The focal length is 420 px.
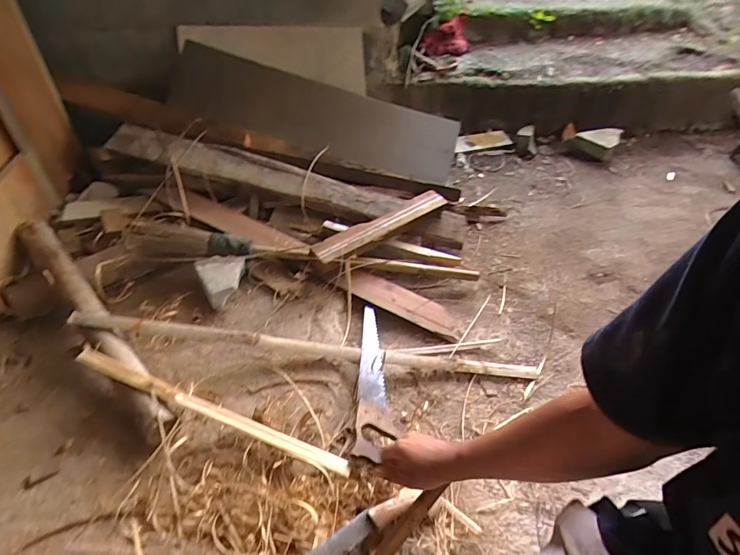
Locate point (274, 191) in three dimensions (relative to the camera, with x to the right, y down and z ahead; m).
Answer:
(-0.277, -0.250, 1.211)

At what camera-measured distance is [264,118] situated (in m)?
1.623

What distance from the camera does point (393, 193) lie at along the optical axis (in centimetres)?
126.3

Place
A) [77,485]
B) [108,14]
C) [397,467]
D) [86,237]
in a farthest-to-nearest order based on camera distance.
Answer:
1. [108,14]
2. [86,237]
3. [77,485]
4. [397,467]

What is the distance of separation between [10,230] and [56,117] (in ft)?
1.452

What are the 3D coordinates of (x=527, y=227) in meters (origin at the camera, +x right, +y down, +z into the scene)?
(0.499, -0.158, 1.324)

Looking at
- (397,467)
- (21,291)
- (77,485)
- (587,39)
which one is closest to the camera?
(397,467)

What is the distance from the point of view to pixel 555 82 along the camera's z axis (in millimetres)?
1691

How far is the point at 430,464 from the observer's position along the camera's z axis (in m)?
0.592

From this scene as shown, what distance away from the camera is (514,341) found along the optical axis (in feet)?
3.309

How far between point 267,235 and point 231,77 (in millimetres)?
714

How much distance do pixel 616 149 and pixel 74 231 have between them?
187.3 centimetres

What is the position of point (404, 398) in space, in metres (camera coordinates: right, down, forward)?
(0.072, 0.254, 0.879)

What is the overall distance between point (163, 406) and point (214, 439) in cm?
11.0

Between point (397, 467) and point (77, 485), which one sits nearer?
point (397, 467)

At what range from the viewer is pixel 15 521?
0.668 meters

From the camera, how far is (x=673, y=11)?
6.759ft

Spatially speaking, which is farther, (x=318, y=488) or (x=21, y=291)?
(x=21, y=291)

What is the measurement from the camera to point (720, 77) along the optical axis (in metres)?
1.748

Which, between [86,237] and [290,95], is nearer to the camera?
[86,237]

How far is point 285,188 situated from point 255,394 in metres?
0.618

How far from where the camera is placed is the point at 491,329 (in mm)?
1031

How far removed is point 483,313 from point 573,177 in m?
0.810
